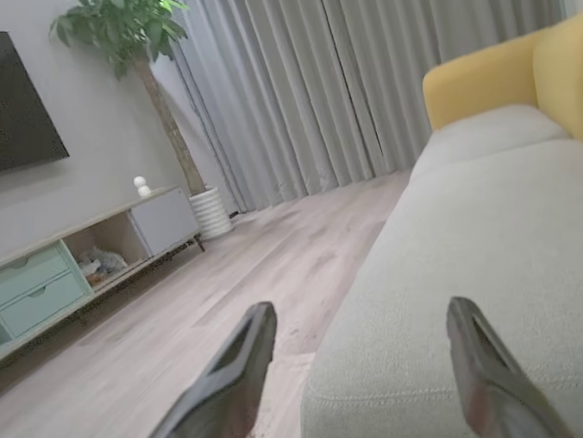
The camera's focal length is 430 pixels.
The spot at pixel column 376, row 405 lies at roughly 1.5 feet from the camera.
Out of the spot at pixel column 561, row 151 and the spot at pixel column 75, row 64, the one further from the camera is the spot at pixel column 75, row 64.
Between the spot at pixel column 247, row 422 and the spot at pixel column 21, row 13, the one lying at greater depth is the spot at pixel column 21, row 13.
